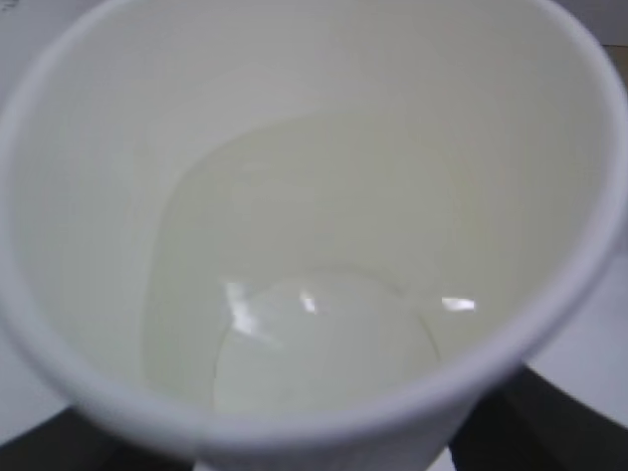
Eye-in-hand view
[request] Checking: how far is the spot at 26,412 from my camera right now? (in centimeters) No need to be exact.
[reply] 27 centimeters
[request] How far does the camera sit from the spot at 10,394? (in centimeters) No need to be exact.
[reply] 27 centimeters
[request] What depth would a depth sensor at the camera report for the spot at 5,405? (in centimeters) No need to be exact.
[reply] 27 centimeters
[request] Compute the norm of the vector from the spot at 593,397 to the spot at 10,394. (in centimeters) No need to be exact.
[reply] 31 centimeters
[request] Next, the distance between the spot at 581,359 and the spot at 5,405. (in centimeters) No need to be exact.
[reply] 31 centimeters
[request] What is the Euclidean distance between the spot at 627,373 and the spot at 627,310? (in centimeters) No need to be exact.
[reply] 4 centimeters
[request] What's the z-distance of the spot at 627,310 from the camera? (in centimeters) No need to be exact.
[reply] 28 centimeters
